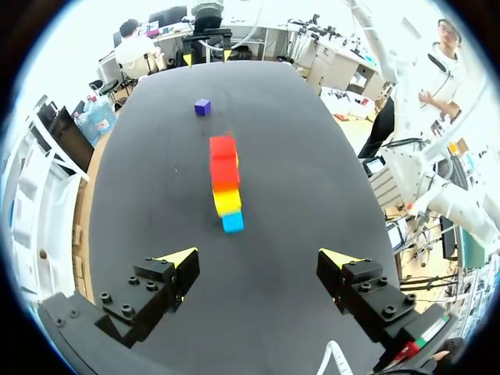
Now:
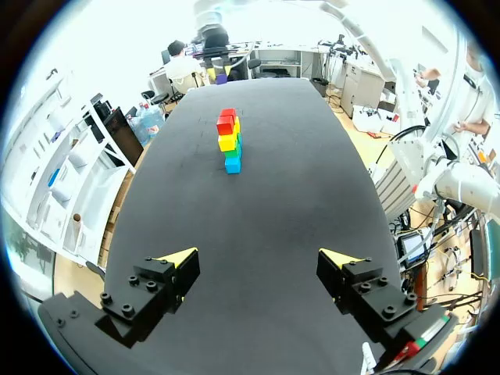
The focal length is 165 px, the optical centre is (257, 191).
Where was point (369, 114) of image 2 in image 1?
[338, 96]
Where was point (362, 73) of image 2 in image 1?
[336, 56]
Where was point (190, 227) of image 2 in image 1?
[201, 318]
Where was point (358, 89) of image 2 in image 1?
[328, 71]
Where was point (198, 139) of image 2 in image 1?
[163, 167]
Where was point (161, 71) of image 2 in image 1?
[111, 56]
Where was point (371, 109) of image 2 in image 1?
[340, 91]
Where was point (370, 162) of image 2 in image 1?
hidden
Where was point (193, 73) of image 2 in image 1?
[145, 55]
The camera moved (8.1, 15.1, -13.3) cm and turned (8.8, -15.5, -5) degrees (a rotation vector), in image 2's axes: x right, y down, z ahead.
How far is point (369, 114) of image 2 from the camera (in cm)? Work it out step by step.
In image 1: (338, 96)
Lens distortion: too large to triangulate
Estimated depth ~ 152.9 cm
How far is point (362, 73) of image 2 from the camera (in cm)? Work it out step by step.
In image 1: (336, 56)
Lens distortion: too large to triangulate
Estimated depth ~ 125.2 cm
